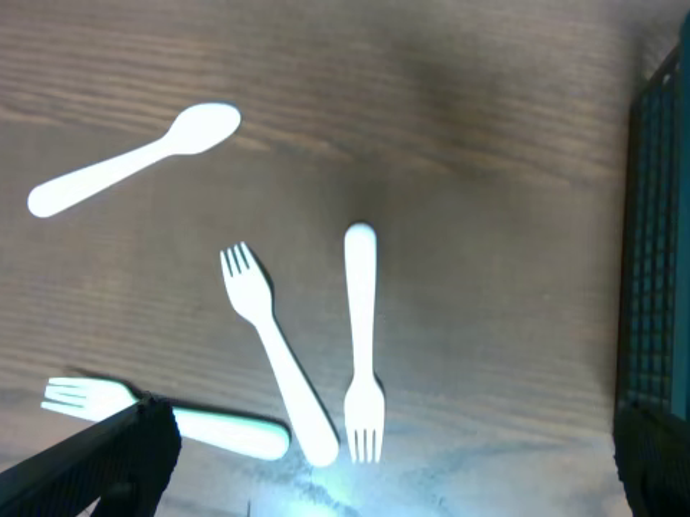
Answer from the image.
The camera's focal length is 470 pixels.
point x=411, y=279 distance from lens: 33 centimeters
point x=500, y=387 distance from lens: 31 centimeters
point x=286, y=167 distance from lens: 34 centimeters
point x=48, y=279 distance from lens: 34 centimeters
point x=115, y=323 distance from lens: 34 centimeters
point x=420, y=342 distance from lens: 32 centimeters
